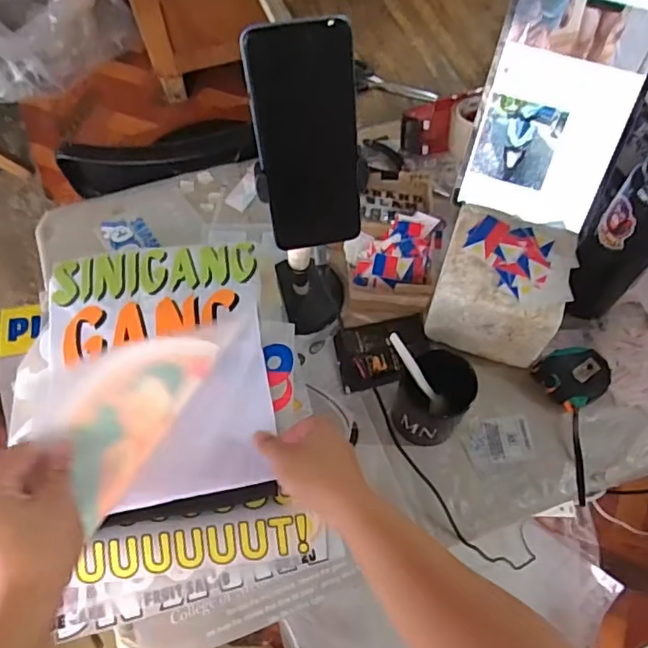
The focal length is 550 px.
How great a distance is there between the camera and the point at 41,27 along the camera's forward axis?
194.3cm

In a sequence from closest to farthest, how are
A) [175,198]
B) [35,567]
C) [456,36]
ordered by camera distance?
[35,567] < [175,198] < [456,36]

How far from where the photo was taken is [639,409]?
25.66 inches

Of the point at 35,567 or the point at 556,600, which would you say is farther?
the point at 556,600

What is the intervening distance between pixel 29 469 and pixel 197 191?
50.6 centimetres

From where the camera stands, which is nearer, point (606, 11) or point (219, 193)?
point (606, 11)

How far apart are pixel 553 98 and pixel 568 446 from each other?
39.0 cm

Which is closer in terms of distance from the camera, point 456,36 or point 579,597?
point 579,597

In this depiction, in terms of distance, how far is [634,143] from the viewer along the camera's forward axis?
0.69 metres

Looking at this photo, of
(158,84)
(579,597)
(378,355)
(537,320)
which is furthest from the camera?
(158,84)

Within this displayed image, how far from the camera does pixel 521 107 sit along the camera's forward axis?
63.4 cm

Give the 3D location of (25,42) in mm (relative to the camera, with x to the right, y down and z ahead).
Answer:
(-973, -907, 1997)

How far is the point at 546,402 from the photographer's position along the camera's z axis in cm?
66.4

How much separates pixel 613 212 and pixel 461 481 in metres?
0.34

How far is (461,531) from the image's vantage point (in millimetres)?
591

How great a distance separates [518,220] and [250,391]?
14.59 inches

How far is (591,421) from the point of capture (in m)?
0.64

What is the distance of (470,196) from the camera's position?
677 mm

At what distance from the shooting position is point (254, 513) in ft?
1.79

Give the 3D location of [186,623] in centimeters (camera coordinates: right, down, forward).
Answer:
(-14.1, 30.8, 54.3)

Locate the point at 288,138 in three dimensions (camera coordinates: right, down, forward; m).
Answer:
(-0.026, -0.138, 0.441)

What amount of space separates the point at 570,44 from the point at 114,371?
22.03 inches

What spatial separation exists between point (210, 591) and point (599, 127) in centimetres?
64.6
